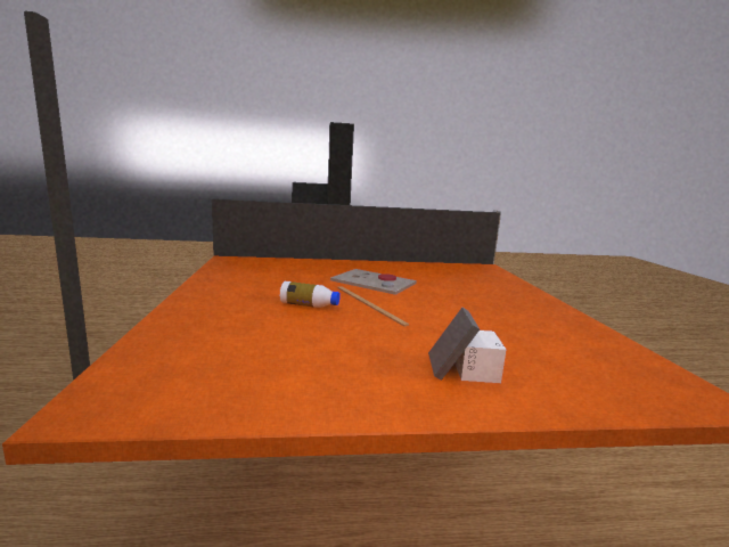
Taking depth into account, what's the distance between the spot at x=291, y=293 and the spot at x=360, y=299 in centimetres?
17.1 centimetres
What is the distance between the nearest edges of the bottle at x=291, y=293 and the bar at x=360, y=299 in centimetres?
6.8 centimetres
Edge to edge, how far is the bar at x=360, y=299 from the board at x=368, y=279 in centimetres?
3.8 centimetres
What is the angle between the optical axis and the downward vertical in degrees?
76 deg
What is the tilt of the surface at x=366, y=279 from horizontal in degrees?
2 deg
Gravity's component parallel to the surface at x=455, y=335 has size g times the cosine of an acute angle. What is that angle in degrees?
29 deg
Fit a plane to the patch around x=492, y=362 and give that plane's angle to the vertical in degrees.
0 deg
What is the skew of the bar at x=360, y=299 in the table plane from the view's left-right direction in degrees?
58 deg
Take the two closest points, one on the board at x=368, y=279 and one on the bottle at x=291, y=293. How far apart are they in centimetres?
17.1 centimetres
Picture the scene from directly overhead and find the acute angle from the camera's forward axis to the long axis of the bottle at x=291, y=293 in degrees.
78 deg
